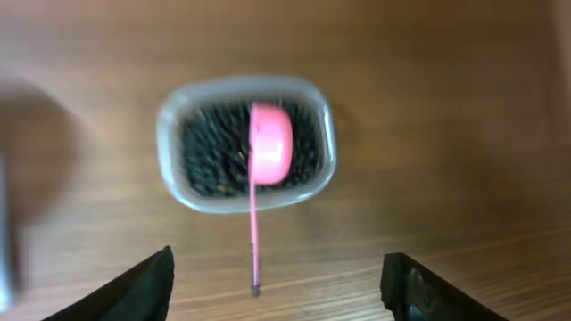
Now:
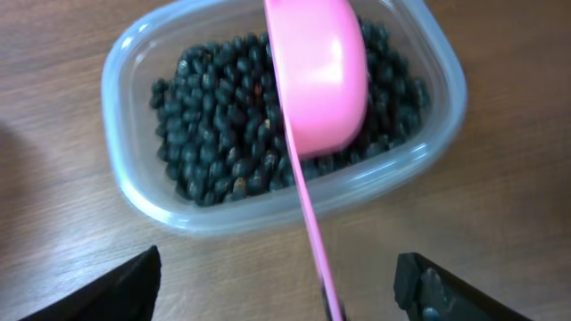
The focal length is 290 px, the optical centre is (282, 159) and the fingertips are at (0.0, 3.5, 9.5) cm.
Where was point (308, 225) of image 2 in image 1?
[253, 219]
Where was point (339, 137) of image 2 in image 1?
[274, 181]
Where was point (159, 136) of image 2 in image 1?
[183, 154]
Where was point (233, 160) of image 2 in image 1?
[220, 175]
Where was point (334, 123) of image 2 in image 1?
[272, 176]
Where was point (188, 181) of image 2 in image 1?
[195, 181]
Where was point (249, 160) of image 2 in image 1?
[228, 175]
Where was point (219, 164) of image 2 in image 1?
[213, 176]
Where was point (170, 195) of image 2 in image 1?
[188, 190]
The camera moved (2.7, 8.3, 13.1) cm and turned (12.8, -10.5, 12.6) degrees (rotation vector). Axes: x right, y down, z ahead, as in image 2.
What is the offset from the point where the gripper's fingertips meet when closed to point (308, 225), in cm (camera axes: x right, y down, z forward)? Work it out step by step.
Match in image 1: (253, 219)
Lens distortion: small
Corrected for the turn = (253, 219) rotated by (-12.8, 10.5, -12.6) degrees = (328, 290)
Disparity in y = 290 - 225 = 65 px
Pixels from centre = 290 - 159 = 131 px
Depth = (focal length * move down - pixels from centre * move ahead) / disparity = (290 * 8.3 - 131 * 13.1) / 65 = (2407 - 1716.1) / 65 = 690.9 / 65 = 10.6 cm
Right of the camera = (x - centre x) * depth / focal length = (308 - 282) * 10.6 / 290 = 1.0 cm
Down from the camera = (y - centre y) * depth / focal length = (225 - 159) * 10.6 / 290 = 2.4 cm
Offset = (right, down, depth) - fingertips = (1.0, 2.4, 10.6) - (0.0, 3.5, 9.5) = (1.0, -1.1, 1.1) cm
Between the fingers? maybe
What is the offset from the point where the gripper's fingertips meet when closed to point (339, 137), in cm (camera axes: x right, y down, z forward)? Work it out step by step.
Match in image 1: (274, 181)
Lens distortion: small
Corrected for the turn = (274, 181) rotated by (-12.8, 10.5, -12.6) degrees = (341, 244)
Disparity in y = 244 - 137 = 107 px
Pixels from centre = 244 - 159 = 85 px
Depth = (focal length * move down - pixels from centre * move ahead) / disparity = (290 * 8.3 - 85 * 13.1) / 107 = (2407 - 1113.5) / 107 = 1293.5 / 107 = 12.1 cm
Right of the camera = (x - centre x) * depth / focal length = (339 - 282) * 12.1 / 290 = 2.4 cm
Down from the camera = (y - centre y) * depth / focal length = (137 - 159) * 12.1 / 290 = -0.9 cm
Offset = (right, down, depth) - fingertips = (2.4, -0.9, 12.1) - (0.0, 3.5, 9.5) = (2.4, -4.4, 2.6) cm
Between the fingers? no
